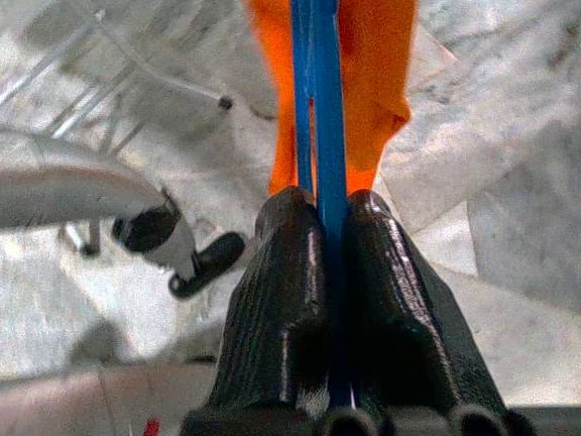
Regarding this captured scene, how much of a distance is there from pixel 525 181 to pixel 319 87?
878 millimetres

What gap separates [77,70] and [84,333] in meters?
0.718

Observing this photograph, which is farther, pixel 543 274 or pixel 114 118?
pixel 114 118

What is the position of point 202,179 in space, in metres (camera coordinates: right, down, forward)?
(-0.204, -0.091, 0.954)

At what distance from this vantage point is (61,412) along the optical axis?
0.837ft

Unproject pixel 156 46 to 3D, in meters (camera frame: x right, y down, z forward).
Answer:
(-0.366, -0.470, 1.116)

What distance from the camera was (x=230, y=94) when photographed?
40.19 inches

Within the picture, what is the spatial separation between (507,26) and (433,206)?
0.499 metres

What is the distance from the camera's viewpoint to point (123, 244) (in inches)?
20.93

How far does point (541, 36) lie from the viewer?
0.926m

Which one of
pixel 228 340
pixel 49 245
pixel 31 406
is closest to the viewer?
pixel 228 340

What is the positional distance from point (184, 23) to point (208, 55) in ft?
0.475

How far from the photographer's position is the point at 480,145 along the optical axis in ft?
2.846

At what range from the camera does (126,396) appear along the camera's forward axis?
30.2 centimetres

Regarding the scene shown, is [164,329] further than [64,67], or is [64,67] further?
[64,67]

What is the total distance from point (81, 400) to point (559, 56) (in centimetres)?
109.5

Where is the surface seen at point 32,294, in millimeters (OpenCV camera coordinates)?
(-581, 171, 939)

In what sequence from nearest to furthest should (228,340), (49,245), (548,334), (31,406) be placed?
(228,340), (31,406), (548,334), (49,245)

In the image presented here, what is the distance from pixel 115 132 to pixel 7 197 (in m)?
0.747

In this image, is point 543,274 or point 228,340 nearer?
point 228,340

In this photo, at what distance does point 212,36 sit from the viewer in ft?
3.593

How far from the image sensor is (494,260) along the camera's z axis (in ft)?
2.592

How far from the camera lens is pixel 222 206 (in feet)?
3.025
